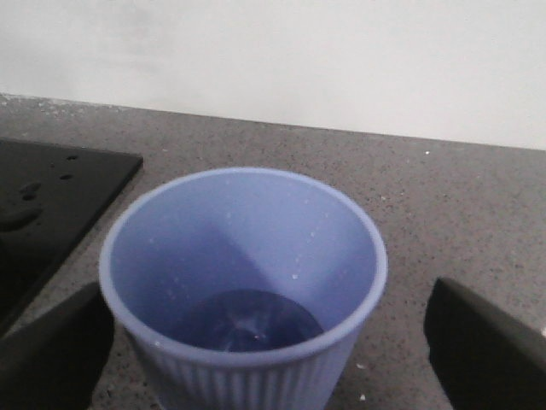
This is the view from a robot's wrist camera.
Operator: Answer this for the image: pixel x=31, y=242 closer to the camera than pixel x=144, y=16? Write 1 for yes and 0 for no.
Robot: 1
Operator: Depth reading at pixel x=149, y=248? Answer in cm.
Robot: 14.5 centimeters.
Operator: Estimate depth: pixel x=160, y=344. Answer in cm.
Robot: 9.8 centimeters.
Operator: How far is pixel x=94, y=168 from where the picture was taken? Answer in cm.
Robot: 33.9 centimeters.
